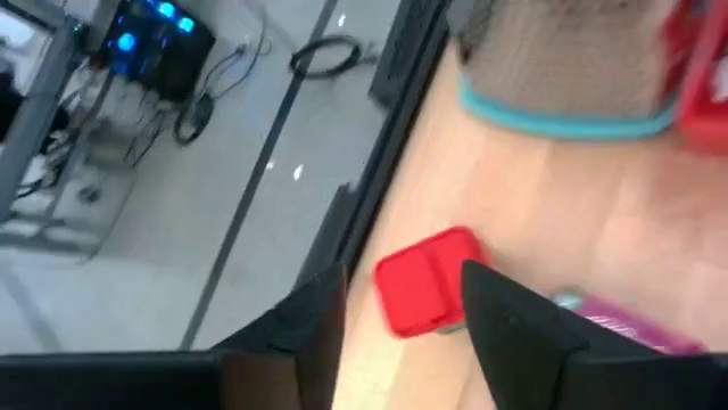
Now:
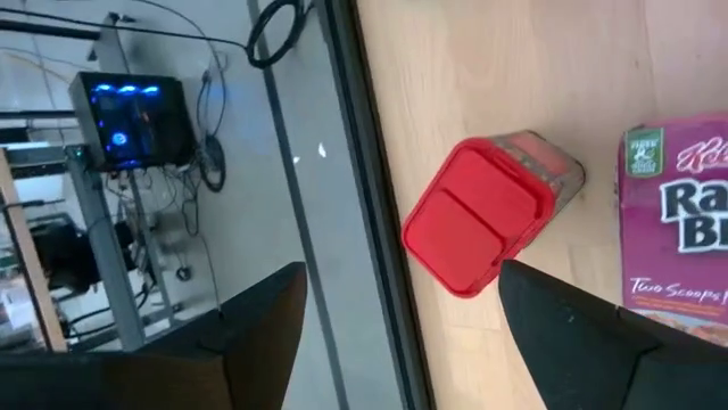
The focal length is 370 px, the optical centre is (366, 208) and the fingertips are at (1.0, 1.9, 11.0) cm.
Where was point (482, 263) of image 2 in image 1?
[426, 316]
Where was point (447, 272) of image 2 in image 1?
[395, 311]
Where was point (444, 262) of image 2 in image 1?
[397, 303]
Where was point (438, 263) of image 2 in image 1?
[392, 302]
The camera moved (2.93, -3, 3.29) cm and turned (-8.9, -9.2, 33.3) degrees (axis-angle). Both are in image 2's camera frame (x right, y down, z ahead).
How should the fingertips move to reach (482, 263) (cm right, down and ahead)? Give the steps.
Match in image 1: (426, 316)
Lens distortion: small
With the camera's turn undone = (426, 316) rotated by (8.9, 9.2, -33.3) degrees = (519, 194)
Shift in y = 194 - 263 = -69 px
Pixels from centre = 194 - 208 = -14 px
Depth = (focal length × move down - pixels from centre × move ahead) / shift = (370 × (-3) - (-14) × 3.29) / (-69) = (-1110 - (-46.06)) / (-69) = -1063.94 / (-69) = 15.4 cm
Right of the camera = (x - centre x) × depth / focal length = (482 - 366) × 15.4 / 370 = 4.8 cm
Down from the camera = (y - centre y) × depth / focal length = (263 - 208) × 15.4 / 370 = 2.3 cm
From the fingertips = (right, down, depth) - fingertips = (4.8, 2.3, 15.4) - (1.0, 1.9, 11.0) = (3.8, 0.4, 4.4) cm
Between the fingers? no
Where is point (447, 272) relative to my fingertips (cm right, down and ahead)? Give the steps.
Match in image 1: (395, 311)
Lens distortion: small
With the camera's turn undone = (395, 311) rotated by (8.9, 9.2, -33.3) degrees = (488, 207)
Shift in y = 207 - 272 = -65 px
Pixels from centre = 207 - 208 = -1 px
Depth = (focal length × move down - pixels from centre × move ahead) / shift = (370 × (-3) - (-1) × 3.29) / (-65) = (-1110 - (-3.29)) / (-65) = -1106.71 / (-65) = 17.0 cm
Right of the camera = (x - centre x) × depth / focal length = (447 - 366) × 17.0 / 370 = 3.7 cm
Down from the camera = (y - centre y) × depth / focal length = (272 - 208) × 17.0 / 370 = 2.9 cm
From the fingertips = (right, down, depth) - fingertips = (3.7, 2.9, 17.0) - (1.0, 1.9, 11.0) = (2.7, 1.0, 6.0) cm
Between the fingers? no
